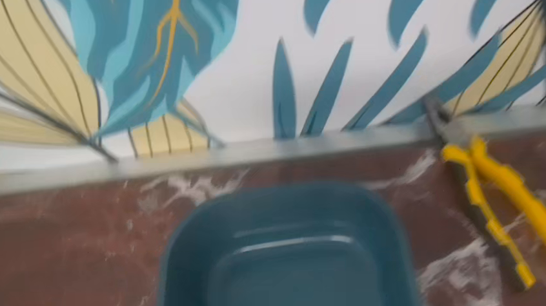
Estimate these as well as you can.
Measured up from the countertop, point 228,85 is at 5.2 cm.
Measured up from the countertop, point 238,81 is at 5.7 cm.
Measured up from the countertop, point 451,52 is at 5.9 cm.
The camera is 33.4 cm above the countertop.
